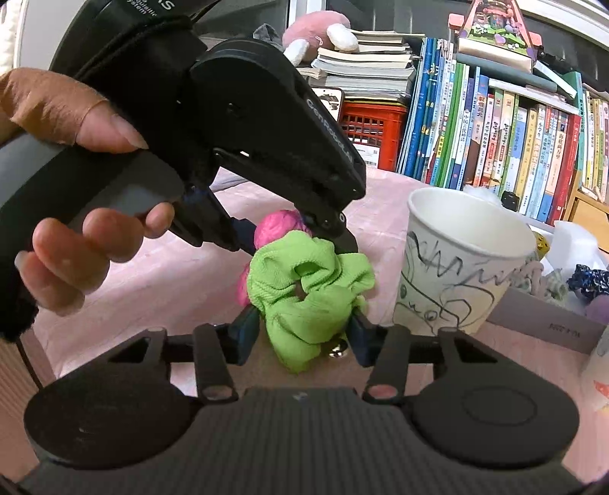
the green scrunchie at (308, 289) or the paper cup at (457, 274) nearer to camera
the paper cup
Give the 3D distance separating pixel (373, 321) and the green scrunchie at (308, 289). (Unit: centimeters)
7.5cm
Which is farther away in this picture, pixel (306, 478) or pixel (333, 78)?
pixel (333, 78)
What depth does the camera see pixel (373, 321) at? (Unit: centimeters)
18.5cm
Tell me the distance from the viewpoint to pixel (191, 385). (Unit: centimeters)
12.9cm
